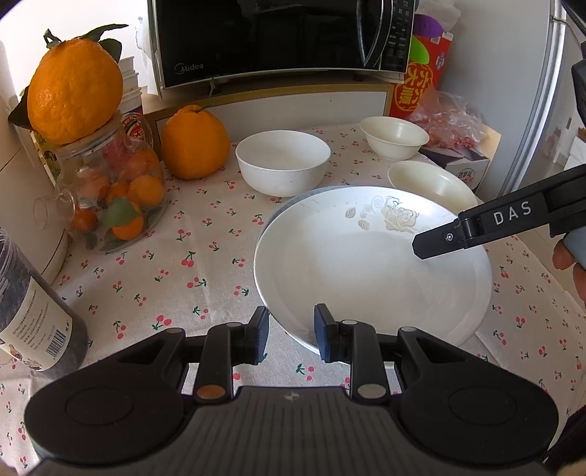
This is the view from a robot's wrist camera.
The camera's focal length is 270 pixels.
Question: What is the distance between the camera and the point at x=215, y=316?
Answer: The distance between the camera and the point at x=215, y=316 comes out to 209 mm.

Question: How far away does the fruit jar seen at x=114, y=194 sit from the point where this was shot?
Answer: The fruit jar seen at x=114, y=194 sits 234 mm from the camera.

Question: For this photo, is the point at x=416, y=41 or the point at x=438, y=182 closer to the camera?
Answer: Of the point at x=416, y=41 and the point at x=438, y=182, the shallower in depth is the point at x=438, y=182.

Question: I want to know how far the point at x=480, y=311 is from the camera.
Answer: Relative to the camera, the point at x=480, y=311 sits at a depth of 138 mm.

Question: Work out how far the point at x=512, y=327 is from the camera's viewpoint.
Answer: From where the picture was taken, the point at x=512, y=327 is about 197 mm away.

